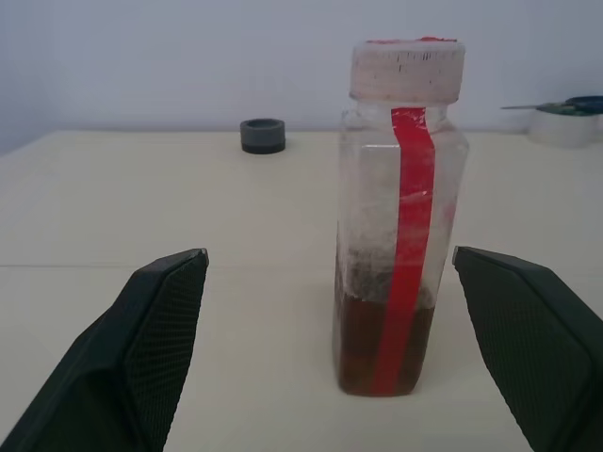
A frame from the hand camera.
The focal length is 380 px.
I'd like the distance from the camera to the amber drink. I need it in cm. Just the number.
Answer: 16.6
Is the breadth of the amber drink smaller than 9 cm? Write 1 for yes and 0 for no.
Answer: 1
